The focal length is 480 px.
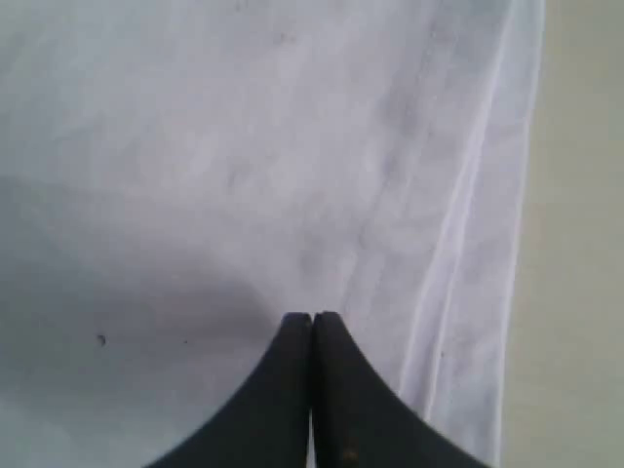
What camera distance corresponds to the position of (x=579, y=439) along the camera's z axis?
0.131 meters

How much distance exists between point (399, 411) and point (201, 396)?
9.4 centimetres

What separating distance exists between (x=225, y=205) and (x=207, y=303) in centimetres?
3.2

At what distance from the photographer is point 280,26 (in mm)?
148

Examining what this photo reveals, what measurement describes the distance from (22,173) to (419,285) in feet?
0.449

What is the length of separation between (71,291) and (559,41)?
166 mm

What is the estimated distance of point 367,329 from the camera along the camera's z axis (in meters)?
0.143

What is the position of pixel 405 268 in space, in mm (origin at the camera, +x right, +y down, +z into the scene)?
(27, 15, 141)

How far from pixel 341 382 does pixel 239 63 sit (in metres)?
0.105

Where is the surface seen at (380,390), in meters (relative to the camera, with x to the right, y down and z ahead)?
(0.012, 0.030, 0.082)

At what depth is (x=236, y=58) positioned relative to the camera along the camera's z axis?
0.151m

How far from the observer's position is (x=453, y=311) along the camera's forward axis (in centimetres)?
13.8

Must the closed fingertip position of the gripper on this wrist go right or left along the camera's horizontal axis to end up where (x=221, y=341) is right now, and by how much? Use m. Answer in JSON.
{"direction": "left", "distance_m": 0.027}

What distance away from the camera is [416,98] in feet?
0.460

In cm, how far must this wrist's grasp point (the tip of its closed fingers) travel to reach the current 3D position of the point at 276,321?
2.9

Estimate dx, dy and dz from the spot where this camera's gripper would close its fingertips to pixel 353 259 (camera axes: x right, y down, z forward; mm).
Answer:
(13, -19, 23)

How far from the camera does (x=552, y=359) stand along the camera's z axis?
132mm

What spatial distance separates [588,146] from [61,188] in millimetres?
161

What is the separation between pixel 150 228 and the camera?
15.6 centimetres

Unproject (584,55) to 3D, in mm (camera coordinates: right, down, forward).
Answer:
(73, -43, 130)

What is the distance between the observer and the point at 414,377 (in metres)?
0.140

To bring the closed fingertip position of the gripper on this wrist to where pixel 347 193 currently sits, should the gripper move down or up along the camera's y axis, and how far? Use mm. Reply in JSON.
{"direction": "up", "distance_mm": 39}
